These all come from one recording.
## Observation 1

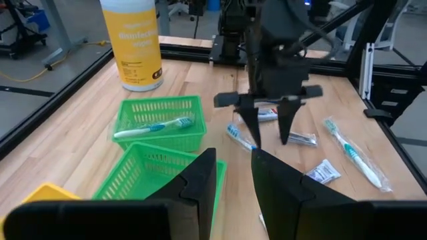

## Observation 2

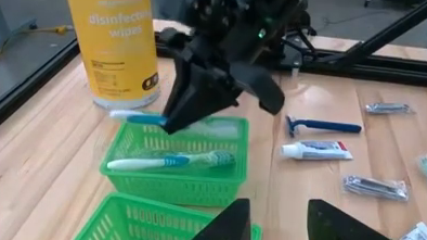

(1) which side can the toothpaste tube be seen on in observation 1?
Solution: right
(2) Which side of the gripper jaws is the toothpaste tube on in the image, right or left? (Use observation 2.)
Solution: right
